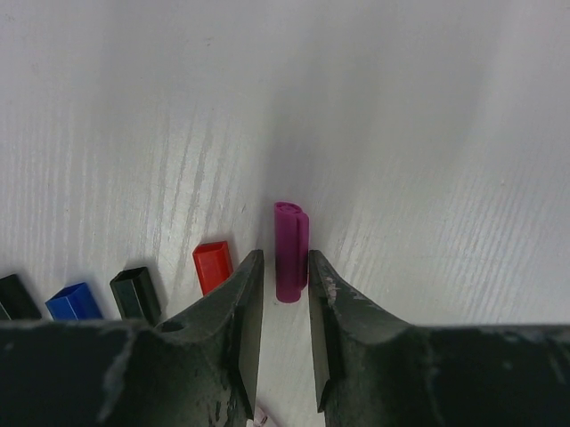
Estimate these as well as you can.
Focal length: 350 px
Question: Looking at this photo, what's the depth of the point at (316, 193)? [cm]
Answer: approximately 14.4 cm

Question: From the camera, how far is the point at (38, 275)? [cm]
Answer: approximately 14.7 cm

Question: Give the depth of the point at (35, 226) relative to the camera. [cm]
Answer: approximately 14.2 cm

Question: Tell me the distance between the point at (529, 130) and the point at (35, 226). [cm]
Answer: approximately 20.8 cm

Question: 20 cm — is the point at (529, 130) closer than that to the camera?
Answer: yes

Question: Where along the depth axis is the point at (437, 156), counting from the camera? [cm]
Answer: approximately 14.2 cm

